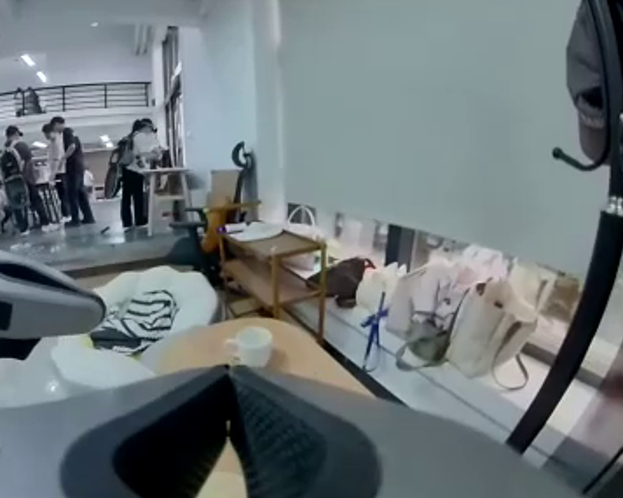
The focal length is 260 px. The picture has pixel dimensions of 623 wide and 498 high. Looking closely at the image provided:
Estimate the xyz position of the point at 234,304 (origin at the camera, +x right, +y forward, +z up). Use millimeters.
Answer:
(-490, 1650, -374)

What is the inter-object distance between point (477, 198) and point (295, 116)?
48.27 inches

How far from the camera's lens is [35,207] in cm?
231.1

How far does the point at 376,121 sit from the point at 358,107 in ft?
0.45

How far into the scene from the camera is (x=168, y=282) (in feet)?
4.33

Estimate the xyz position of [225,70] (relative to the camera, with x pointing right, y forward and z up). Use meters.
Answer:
(-0.665, 1.910, 1.561)

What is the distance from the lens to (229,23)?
5.562ft

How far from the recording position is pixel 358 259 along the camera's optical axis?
4.287 feet

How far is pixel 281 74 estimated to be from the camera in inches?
65.13

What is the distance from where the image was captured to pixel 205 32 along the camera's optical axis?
6.940ft

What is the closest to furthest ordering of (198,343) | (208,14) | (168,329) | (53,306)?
(53,306) → (198,343) → (168,329) → (208,14)

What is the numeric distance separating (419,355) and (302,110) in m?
1.48

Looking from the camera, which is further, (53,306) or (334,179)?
(334,179)

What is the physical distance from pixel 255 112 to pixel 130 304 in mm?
1497

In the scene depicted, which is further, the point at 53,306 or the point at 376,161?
the point at 376,161

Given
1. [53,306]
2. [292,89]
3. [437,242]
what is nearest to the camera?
[53,306]

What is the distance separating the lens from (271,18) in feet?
4.97

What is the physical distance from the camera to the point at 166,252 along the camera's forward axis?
236.9cm

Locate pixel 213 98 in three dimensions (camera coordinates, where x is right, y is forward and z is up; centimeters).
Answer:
(-89.6, 222.0, 149.6)

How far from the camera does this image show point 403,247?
1279 millimetres

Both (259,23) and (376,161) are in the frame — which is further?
(259,23)

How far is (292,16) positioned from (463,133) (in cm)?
140.0

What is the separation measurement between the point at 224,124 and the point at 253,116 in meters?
0.61
